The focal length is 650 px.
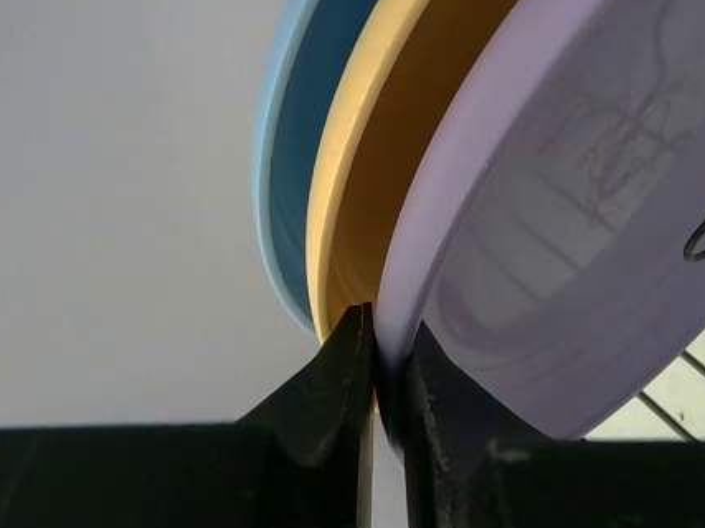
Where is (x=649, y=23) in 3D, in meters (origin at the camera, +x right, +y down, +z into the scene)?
(0.064, -0.051, 0.132)

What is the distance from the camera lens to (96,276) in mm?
580

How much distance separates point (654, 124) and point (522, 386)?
87 millimetres

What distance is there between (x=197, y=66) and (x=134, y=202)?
0.129 meters

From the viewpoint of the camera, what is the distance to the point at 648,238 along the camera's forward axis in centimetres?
19.3

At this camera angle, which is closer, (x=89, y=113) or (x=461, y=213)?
(x=461, y=213)

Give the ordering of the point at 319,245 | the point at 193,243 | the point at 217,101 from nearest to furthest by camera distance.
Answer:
the point at 319,245
the point at 217,101
the point at 193,243

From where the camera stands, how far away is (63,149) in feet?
1.581

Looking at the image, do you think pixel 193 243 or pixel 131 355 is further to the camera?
pixel 131 355

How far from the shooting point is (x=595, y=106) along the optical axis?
0.471 feet

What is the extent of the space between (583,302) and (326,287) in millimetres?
99

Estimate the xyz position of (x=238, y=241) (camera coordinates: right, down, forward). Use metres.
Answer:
(-0.111, -0.022, 0.647)

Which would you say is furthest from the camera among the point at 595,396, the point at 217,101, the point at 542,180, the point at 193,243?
the point at 193,243

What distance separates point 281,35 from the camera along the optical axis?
0.136 metres

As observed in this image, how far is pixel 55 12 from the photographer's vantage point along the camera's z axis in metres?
0.415

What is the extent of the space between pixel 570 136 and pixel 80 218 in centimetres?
46.8

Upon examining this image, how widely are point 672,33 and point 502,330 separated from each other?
0.291 ft

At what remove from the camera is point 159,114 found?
1.657 feet

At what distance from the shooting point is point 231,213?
616 millimetres

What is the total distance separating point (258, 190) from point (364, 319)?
0.132ft

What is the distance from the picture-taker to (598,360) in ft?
0.702

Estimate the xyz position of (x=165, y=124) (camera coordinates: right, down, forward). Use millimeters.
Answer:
(-146, -110, 514)

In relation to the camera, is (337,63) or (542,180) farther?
(542,180)
